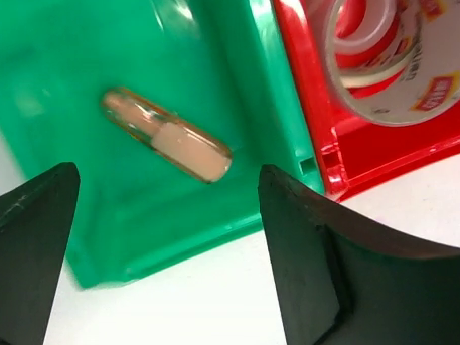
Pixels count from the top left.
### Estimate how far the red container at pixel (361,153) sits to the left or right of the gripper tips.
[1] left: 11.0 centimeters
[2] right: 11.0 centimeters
2

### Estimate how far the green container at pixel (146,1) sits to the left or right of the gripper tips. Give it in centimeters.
Left: 1.4 centimeters

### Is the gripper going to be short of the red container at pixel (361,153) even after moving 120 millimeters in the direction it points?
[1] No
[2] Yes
1

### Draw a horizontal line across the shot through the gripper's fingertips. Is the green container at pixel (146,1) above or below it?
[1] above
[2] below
1

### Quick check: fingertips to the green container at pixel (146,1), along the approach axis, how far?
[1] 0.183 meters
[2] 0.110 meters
2

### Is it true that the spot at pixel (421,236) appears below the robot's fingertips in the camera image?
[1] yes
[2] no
1

